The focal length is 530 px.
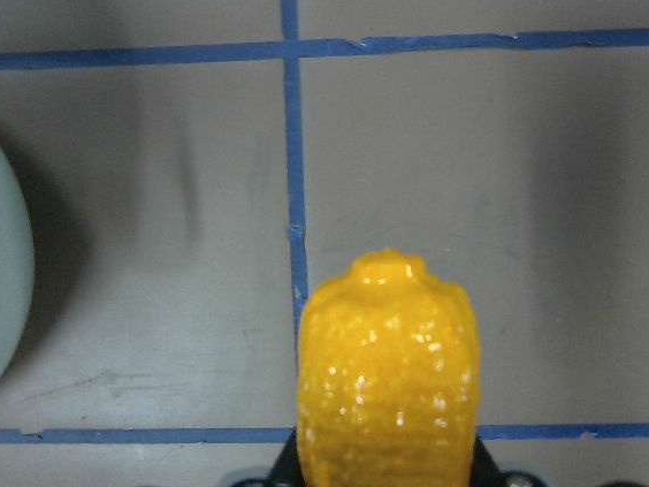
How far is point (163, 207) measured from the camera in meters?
0.33

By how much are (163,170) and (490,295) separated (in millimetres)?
213

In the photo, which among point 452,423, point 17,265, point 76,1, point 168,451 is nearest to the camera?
point 452,423

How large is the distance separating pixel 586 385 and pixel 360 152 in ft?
0.66

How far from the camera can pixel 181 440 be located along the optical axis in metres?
0.35

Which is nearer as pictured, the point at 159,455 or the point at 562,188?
the point at 562,188

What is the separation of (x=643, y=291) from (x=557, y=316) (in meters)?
0.05

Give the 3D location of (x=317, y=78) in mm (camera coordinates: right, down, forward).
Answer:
(-4, -97, 313)

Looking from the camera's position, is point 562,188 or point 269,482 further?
point 562,188

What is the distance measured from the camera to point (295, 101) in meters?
0.32

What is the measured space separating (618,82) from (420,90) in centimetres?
11.4

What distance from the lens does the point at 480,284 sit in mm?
321

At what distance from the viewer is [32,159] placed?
1.087 feet

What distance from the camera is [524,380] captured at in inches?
12.89

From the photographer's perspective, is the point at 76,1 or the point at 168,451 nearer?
the point at 76,1

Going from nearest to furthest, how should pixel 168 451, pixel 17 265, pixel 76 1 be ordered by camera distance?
pixel 17 265
pixel 76 1
pixel 168 451

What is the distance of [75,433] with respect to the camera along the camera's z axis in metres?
0.35

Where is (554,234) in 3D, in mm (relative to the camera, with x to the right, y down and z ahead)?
(138, -6, 314)

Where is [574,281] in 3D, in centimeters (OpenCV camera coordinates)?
(15.2, 2.3, 31.7)

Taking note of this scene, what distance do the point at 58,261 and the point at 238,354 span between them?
12.7 centimetres

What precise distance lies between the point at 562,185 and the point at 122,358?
29.2cm

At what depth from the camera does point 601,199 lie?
1.017ft

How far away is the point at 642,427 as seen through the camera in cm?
32.6
